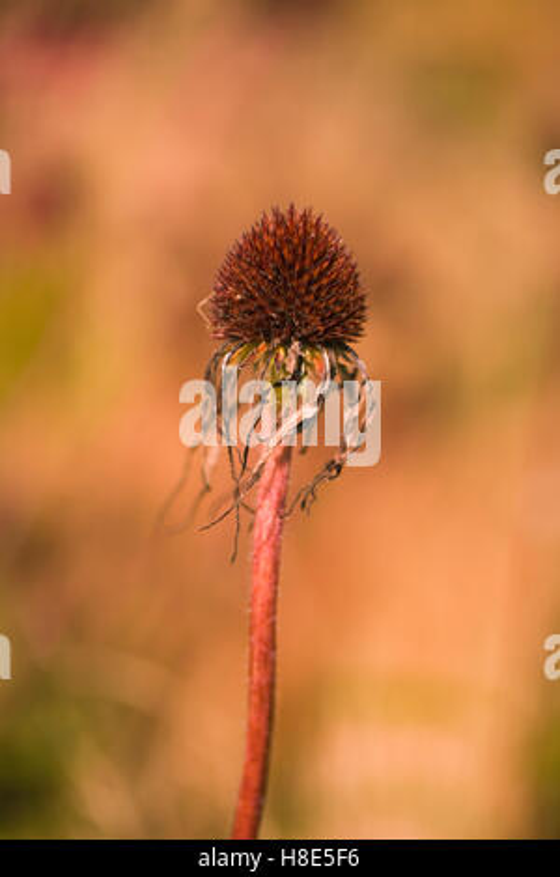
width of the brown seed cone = 3.0cm
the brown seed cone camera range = 23.5cm
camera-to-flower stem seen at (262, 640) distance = 22.5cm
